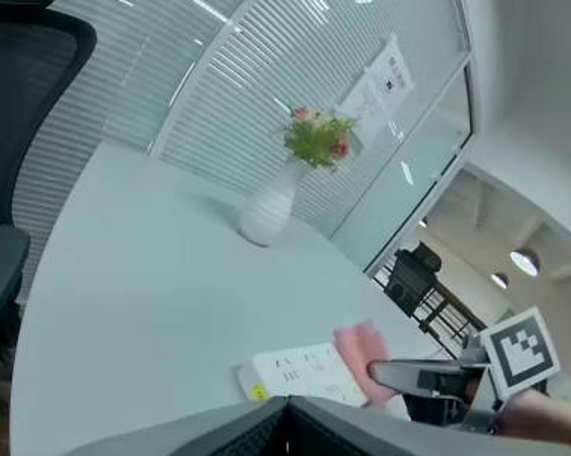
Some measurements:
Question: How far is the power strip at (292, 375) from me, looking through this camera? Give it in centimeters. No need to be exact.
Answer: The camera is 17 centimeters from the power strip at (292, 375).

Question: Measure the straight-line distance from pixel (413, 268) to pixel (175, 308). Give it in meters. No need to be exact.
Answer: Straight line: 2.08 meters.

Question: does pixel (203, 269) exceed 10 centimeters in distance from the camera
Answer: Yes

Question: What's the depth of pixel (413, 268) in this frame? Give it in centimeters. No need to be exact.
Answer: That's 185 centimeters.

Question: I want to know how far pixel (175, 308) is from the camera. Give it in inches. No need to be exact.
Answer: Depth: 8 inches.

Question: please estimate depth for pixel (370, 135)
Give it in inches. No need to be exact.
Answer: Depth: 46 inches.

